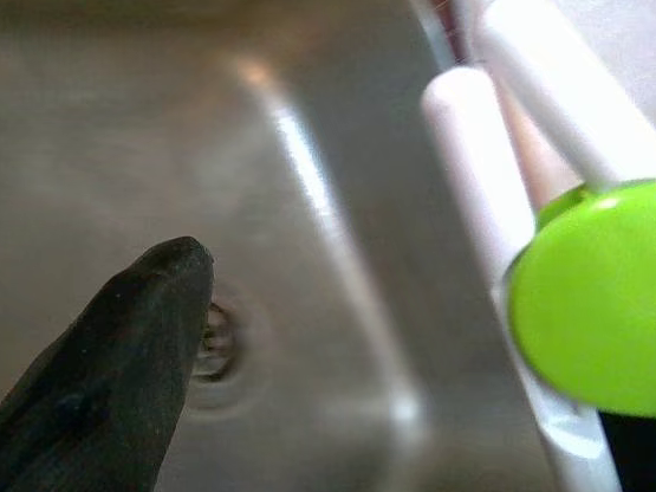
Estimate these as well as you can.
> What depth would a depth sensor at the camera report for pixel column 236, row 159 in cm?
34.5 centimetres
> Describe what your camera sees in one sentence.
A dark gripper finger is over a shiny metal sink with a drain, with white rods and a bright green rounded object along the right side.
> Tell me how far it is between the point located at column 596, row 297 and pixel column 319, row 73. (in cm)
30.1 centimetres
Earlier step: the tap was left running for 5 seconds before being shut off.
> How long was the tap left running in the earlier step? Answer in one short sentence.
The tap was left running for 5 seconds.
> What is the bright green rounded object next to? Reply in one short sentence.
It is next to white rod-shaped objects.
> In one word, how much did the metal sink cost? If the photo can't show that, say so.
Unknown
> Tell me the distance from the viewpoint to the point located at column 596, row 297. (in cm)
6.9 centimetres
